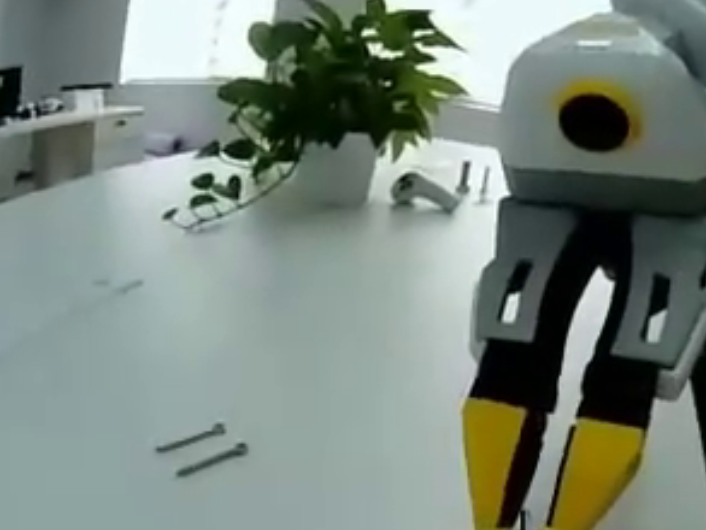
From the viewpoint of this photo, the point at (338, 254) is sixty-five centimetres away.
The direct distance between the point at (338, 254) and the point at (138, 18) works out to three hundred ninety-two centimetres.
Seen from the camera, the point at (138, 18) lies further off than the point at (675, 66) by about three hundred forty-one centimetres.
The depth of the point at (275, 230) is seventy-three centimetres.
